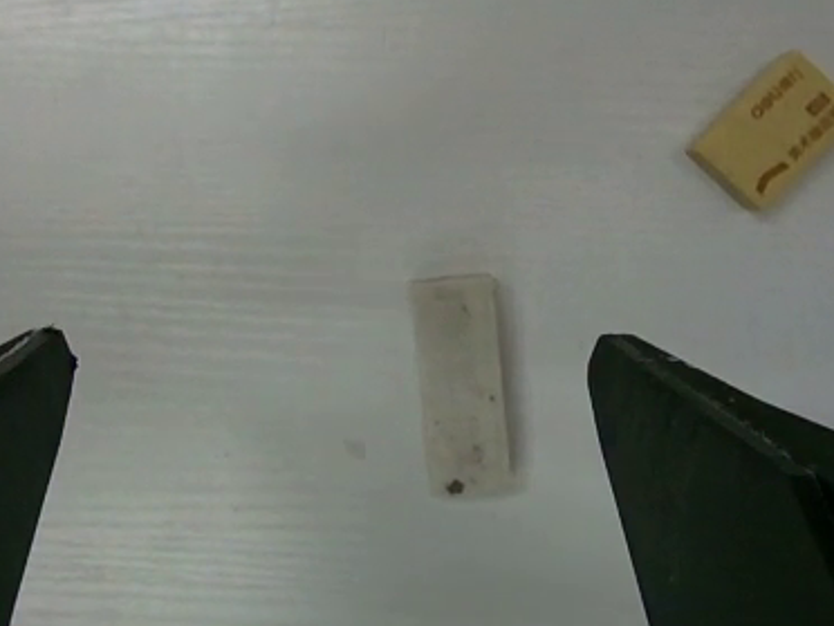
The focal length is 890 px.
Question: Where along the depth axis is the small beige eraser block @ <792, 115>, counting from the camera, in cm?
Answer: From the viewpoint of this photo, the small beige eraser block @ <792, 115> is 20.3 cm away.

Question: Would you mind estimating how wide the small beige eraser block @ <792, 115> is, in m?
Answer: The breadth of the small beige eraser block @ <792, 115> is about 0.023 m.

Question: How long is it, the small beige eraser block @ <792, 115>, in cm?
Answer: A ruler laid along the small beige eraser block @ <792, 115> would read about 3.4 cm.

